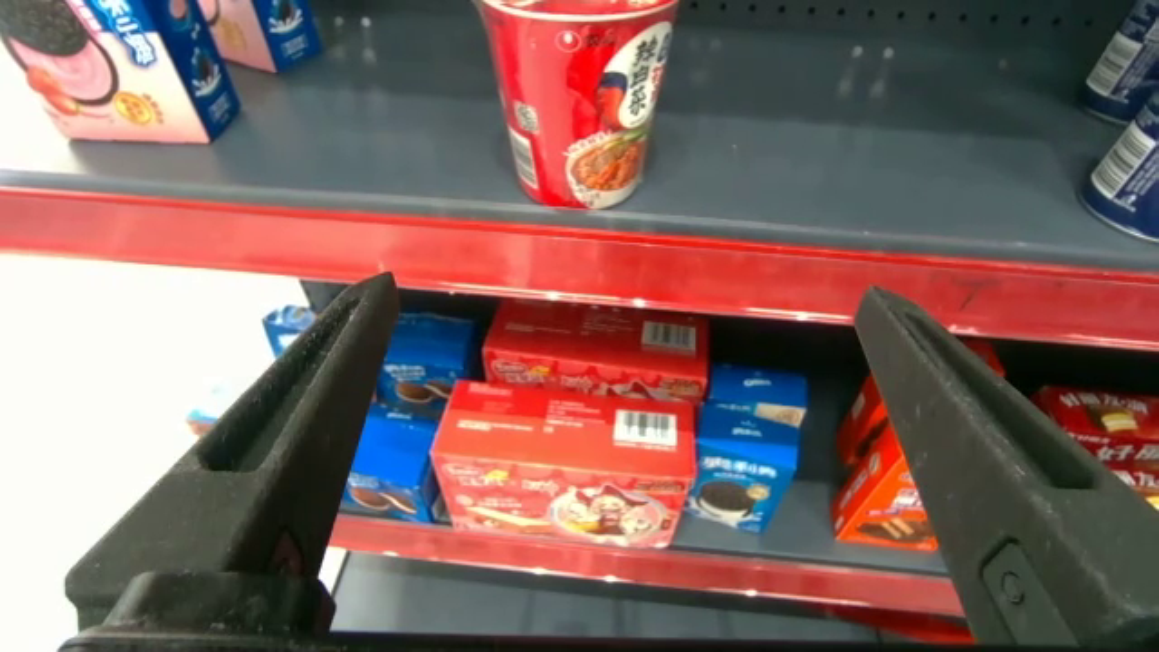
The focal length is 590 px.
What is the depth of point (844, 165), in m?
0.361
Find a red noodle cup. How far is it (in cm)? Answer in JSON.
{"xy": [576, 47], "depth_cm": 25.7}
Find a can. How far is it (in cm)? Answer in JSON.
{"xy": [1120, 84], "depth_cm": 38.9}
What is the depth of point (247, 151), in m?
0.365
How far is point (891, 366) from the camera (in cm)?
11.0
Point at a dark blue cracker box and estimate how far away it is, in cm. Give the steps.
Position in the image: (392, 488)
Endpoints: (386, 516), (410, 421)
Span in the image = sqrt((410 - 386)^2 + (516 - 421)^2) = 98 px
Physical span ≈ 10.7 cm
Depth = focal length * physical span / span in the image = 590 * 10.7 / 98 = 64.4 cm
